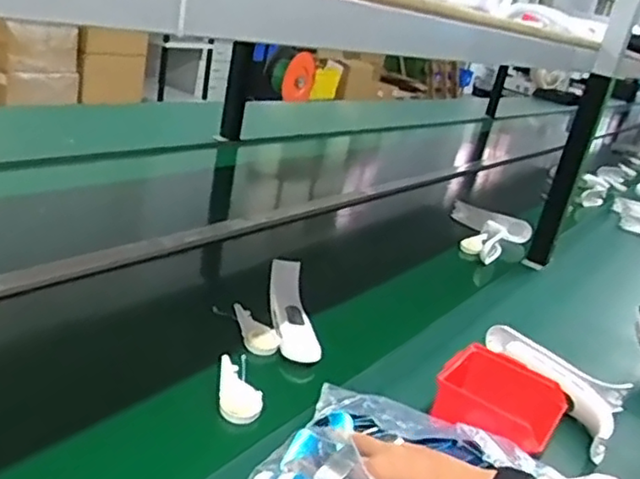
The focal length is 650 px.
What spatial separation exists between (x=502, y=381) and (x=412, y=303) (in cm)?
49.6

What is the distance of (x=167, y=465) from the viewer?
2.420 ft

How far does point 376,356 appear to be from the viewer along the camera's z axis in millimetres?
1283

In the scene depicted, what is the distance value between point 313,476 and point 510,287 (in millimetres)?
809

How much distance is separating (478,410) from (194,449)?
323 millimetres

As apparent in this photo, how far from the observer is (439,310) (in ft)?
4.17

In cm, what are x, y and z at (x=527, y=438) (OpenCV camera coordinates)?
(22.0, 21.2, 67.8)

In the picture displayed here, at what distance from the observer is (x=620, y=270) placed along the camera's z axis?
139.9 centimetres

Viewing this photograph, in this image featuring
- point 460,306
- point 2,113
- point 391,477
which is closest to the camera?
point 391,477

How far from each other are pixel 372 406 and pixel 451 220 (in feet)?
3.00

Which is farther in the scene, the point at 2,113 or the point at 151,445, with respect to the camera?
the point at 2,113

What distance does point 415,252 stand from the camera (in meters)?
1.72

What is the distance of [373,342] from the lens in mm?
1284

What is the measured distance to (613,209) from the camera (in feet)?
6.09

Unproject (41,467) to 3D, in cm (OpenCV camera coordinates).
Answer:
(-29.4, 24.2, 69.8)

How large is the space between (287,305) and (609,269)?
82.1cm

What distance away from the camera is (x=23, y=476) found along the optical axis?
0.69 meters

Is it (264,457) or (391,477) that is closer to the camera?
(391,477)

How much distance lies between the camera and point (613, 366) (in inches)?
41.16

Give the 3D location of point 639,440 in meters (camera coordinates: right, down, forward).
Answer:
(0.409, 0.257, 0.811)

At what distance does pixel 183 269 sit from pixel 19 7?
766 mm

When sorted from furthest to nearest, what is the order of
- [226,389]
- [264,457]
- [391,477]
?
[226,389] → [264,457] → [391,477]
